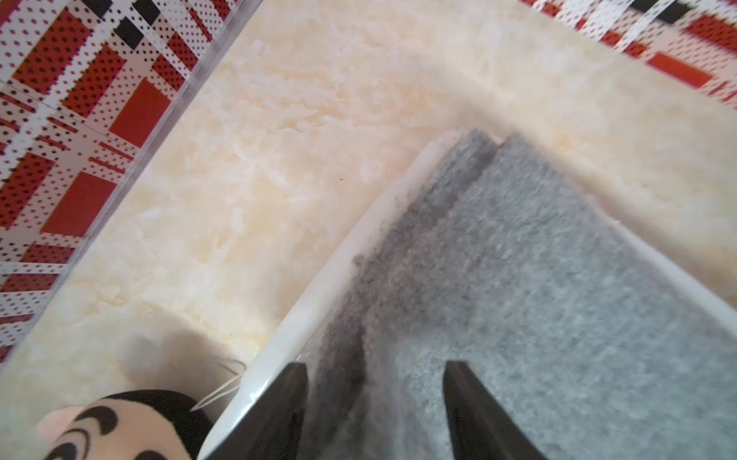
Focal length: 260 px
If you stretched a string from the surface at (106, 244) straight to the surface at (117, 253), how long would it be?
Approximately 1.5 cm.

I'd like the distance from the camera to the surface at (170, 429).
Around 19.1 cm.

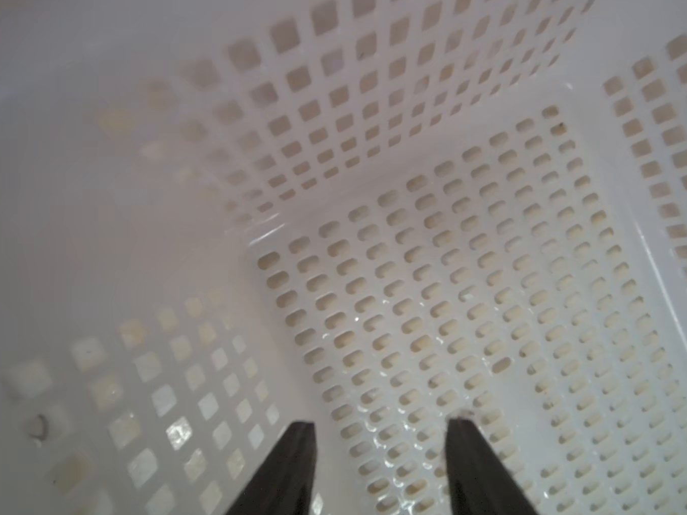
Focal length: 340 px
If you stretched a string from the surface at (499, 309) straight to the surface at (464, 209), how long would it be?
Approximately 5.1 cm.

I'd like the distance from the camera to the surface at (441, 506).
Around 17.2 cm.

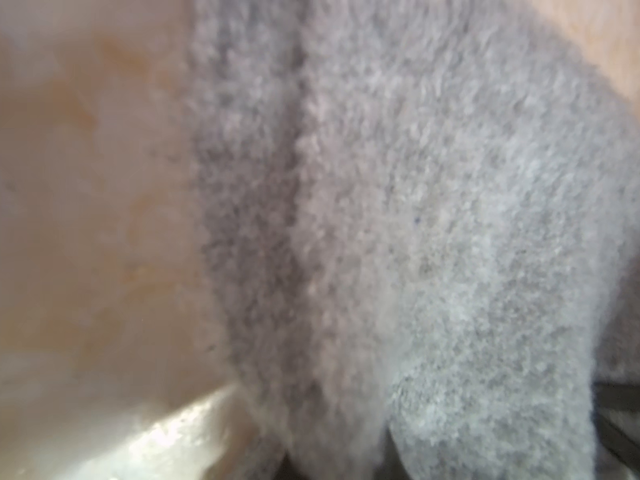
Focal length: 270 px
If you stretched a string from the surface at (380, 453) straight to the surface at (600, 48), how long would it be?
Approximately 21.9 cm.

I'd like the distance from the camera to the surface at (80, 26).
Around 6.9 cm.

